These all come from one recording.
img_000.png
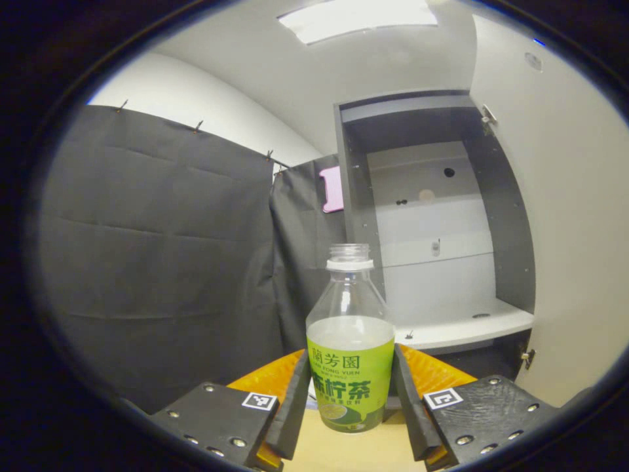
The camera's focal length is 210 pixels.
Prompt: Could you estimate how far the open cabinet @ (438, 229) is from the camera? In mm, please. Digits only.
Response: 586

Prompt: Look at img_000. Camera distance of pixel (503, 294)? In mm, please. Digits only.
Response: 400

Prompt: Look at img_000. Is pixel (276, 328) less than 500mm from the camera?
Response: No.

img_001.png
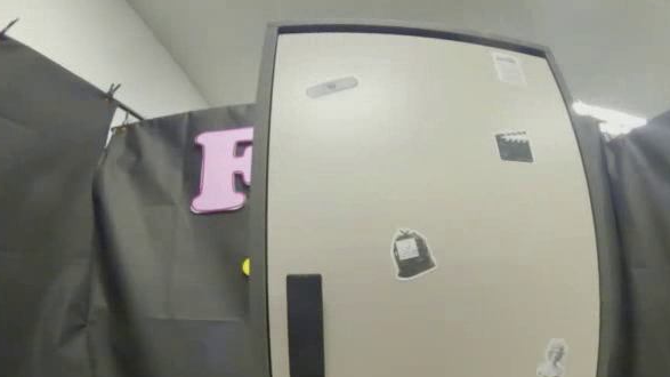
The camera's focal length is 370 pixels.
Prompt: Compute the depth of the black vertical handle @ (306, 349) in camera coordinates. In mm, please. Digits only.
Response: 333

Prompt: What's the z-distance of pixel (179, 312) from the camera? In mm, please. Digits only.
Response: 1034

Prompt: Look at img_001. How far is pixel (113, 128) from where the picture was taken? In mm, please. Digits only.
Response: 1445

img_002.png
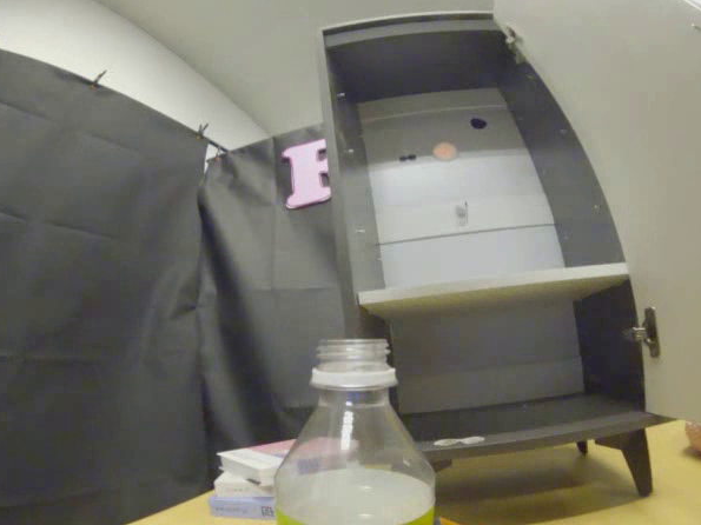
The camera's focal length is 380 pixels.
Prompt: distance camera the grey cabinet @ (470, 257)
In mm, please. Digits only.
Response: 750

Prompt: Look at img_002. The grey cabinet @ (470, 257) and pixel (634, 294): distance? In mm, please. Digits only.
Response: 382

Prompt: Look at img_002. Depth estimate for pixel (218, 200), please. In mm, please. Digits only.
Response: 1518

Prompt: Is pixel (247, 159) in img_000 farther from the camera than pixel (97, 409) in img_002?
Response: Yes.

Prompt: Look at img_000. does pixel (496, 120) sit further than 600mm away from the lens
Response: No.

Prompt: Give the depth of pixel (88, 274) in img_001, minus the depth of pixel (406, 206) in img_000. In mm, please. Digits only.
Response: 378

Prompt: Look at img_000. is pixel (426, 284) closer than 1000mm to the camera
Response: Yes.

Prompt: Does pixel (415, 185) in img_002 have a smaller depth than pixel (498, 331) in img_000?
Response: No.

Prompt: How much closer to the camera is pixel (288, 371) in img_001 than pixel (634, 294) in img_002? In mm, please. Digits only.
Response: 62

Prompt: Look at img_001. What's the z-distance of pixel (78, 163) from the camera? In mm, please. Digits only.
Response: 1148

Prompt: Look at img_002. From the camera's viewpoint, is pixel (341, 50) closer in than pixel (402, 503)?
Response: No.

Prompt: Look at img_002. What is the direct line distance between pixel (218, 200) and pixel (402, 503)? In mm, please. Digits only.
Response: 1583

